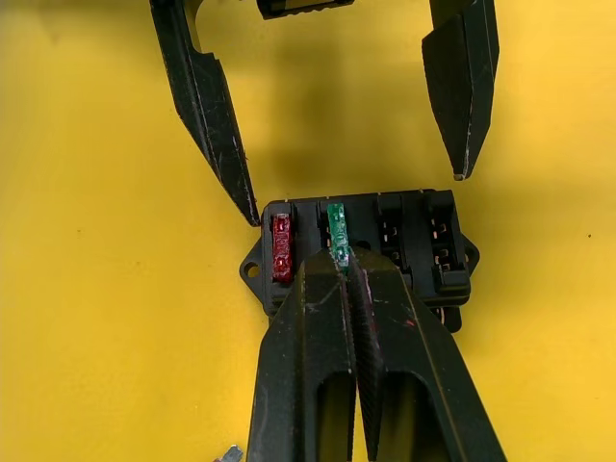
How far does pixel x=600, y=223 lie from the point of view of this shot? Reply in plain English.
Its depth is about 142 mm.
Where along the depth axis is pixel x=174, y=354, counting from the camera? Reply in plain English.
Roughly 136 mm.
how far apart pixel x=562, y=445 and pixel x=273, y=114
Reply in plain English.
I get 163 mm.
Which sits closer to the camera, pixel x=178, y=376 or pixel x=273, y=114, in this frame? Reply in plain English.
That's pixel x=178, y=376.
